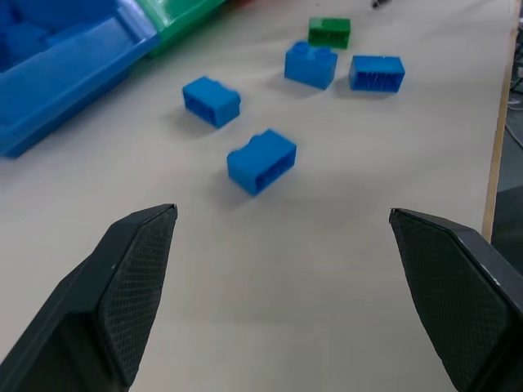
<question>the small blue block located at (255, 165) broader than 2 in
Format: JSON</question>
<answer>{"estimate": false}</answer>
<question>What is the true 3D distance from the blue bin located at (68, 51) to the small blue block located at (255, 165)? (Unit: inches) No need to be exact. Format: JSON</question>
<answer>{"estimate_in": 5}</answer>
